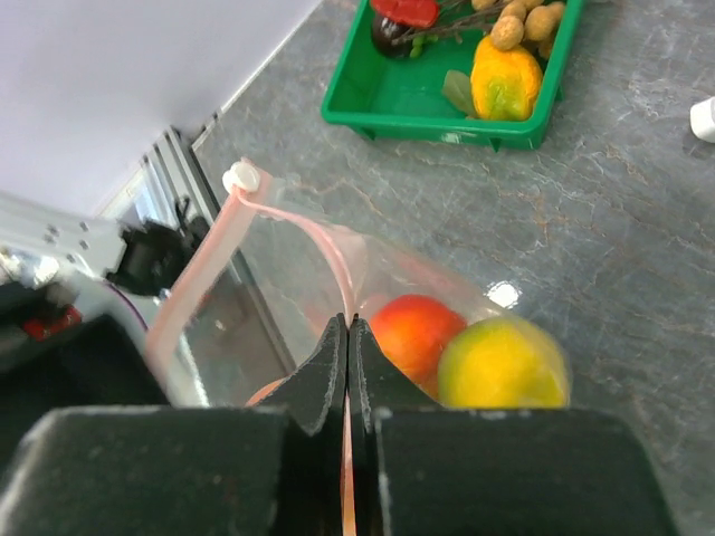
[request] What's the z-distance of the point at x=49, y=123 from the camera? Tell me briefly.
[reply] About 65.9 cm from the camera.
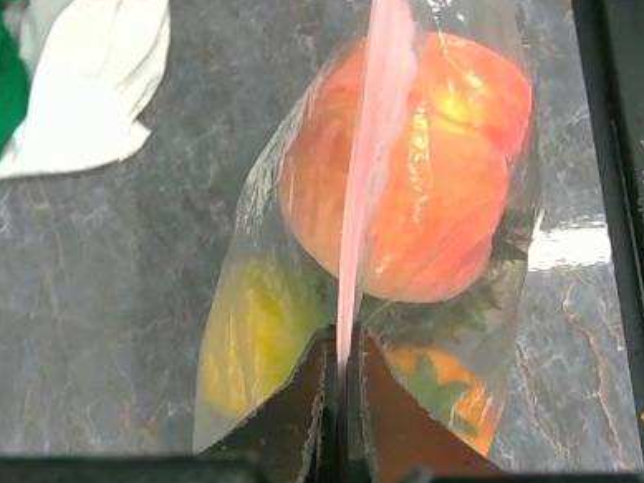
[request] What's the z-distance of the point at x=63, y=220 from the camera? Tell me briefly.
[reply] About 45.3 cm from the camera.
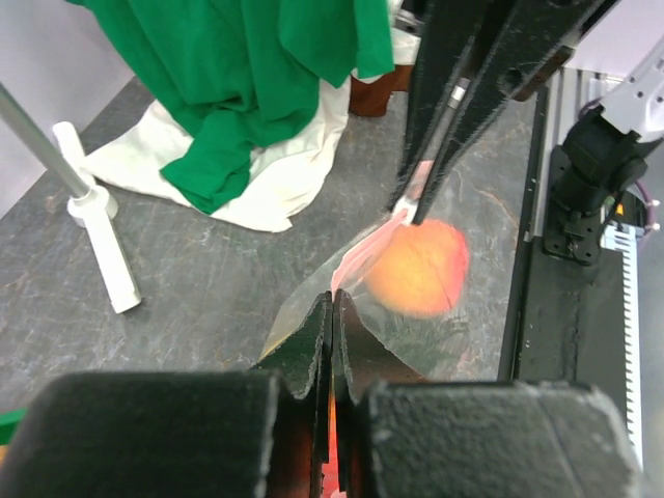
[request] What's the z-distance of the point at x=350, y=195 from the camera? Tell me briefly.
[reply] About 58.6 cm from the camera.
